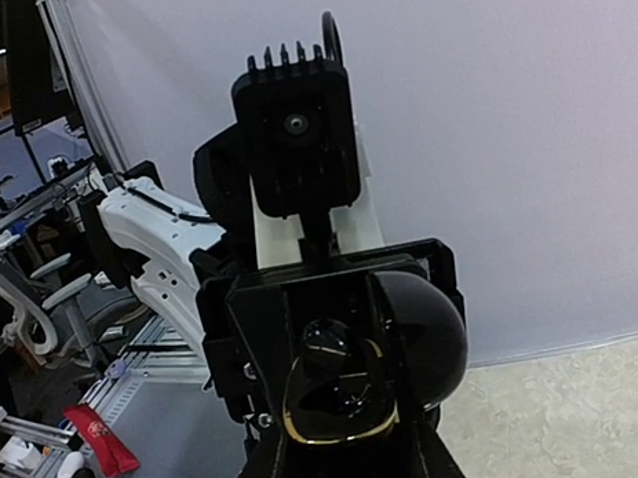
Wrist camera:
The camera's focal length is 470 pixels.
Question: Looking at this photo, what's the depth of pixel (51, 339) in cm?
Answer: 183.9

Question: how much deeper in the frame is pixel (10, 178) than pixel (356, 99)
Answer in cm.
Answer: 274.2

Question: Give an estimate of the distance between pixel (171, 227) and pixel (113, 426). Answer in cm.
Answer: 55.1

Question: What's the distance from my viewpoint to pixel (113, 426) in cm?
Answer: 73.2

